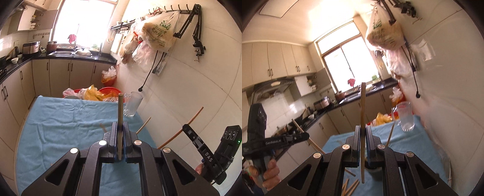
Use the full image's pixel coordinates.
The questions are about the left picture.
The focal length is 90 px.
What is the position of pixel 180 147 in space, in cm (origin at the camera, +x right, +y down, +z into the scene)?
(35.6, 27.9, 41.3)

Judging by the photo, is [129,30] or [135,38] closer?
[135,38]

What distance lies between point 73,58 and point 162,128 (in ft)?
4.572

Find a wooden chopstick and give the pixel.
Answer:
(120, 108)

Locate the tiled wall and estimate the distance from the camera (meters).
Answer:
[189, 90], 0.408 meters

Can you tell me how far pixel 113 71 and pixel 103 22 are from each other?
3.920 ft

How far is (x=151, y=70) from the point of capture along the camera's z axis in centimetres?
67.2

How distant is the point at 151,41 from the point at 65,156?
63.7cm

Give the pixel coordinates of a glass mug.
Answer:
[133,105]

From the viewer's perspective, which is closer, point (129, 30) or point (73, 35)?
point (129, 30)

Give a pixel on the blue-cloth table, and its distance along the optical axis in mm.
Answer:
(60, 120), 394 mm

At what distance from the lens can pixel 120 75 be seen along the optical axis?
1230mm

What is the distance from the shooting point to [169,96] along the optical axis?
0.542 metres

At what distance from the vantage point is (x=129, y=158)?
6.9cm

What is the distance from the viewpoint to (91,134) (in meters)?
0.408

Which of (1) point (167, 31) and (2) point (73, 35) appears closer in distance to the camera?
(1) point (167, 31)

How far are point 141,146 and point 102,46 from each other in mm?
1918

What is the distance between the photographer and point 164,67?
1.870ft

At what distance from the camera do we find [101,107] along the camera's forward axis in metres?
0.585

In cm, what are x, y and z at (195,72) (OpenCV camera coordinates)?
(40.5, -15.4, 36.0)

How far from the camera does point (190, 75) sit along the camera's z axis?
39.6 cm
